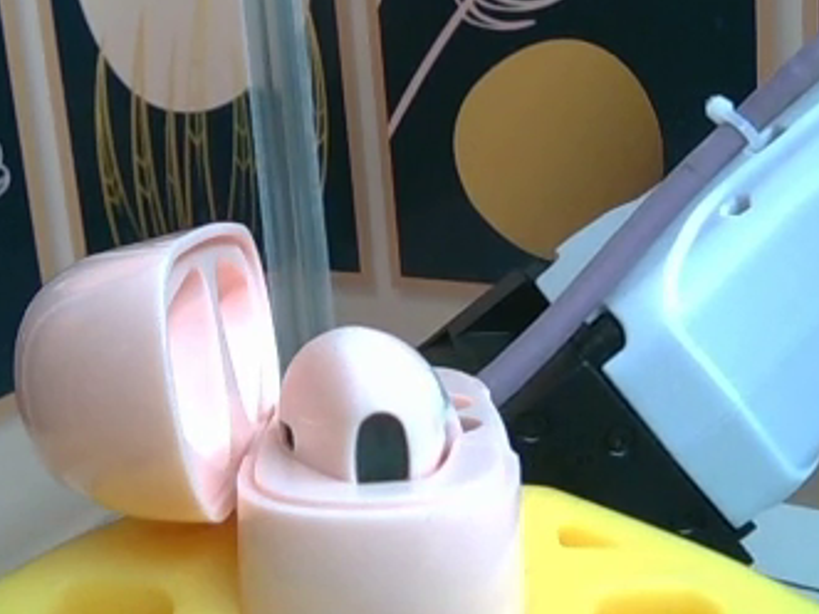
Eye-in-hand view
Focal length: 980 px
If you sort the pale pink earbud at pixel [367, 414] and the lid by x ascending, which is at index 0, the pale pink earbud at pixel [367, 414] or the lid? the lid
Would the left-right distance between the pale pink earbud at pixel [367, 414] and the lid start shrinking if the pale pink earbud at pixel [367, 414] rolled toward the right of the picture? no
